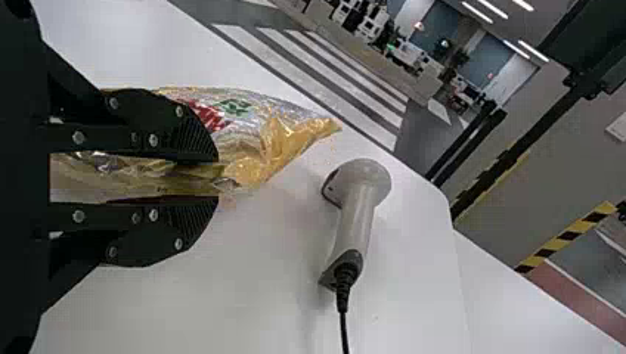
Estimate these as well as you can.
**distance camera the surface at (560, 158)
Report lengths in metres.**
1.933m.

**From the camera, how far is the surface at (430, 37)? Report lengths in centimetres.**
1195.6cm.

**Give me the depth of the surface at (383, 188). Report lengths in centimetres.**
34.8cm.

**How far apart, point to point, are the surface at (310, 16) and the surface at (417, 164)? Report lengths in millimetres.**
4467mm.

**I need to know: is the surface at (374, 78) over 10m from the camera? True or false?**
False.

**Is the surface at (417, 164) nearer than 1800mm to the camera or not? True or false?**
False.

